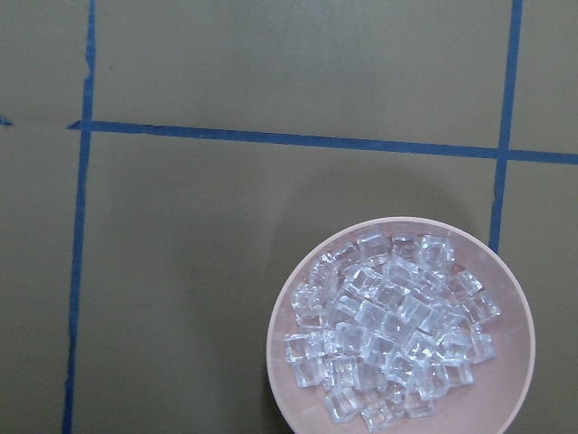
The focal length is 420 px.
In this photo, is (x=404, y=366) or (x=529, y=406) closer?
(x=404, y=366)

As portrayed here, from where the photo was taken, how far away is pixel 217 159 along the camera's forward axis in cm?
40.7

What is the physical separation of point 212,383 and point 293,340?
0.115 m

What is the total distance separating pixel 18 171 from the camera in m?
0.411

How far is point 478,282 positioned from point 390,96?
0.618 feet

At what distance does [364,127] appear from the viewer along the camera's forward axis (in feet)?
1.321

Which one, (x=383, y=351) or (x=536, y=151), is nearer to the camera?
(x=383, y=351)

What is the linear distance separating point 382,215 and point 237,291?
0.160 meters

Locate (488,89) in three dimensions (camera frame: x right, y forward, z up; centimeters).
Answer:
(18.9, 39.9, 12.0)

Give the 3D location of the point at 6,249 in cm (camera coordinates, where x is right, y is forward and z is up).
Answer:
(-28.2, 41.4, -3.3)

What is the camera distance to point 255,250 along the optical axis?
0.409m

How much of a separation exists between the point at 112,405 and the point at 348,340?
25.1 cm

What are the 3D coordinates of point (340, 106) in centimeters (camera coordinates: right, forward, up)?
(4.9, 40.2, 10.5)

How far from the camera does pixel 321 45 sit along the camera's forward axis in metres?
0.400

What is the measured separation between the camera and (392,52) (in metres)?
0.399

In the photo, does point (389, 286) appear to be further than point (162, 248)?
No

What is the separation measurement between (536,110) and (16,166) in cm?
50.8

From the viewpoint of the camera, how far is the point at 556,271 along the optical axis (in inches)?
15.96

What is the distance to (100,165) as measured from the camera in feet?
1.342

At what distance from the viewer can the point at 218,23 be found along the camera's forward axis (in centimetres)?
40.1

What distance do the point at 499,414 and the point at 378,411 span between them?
9.7 cm
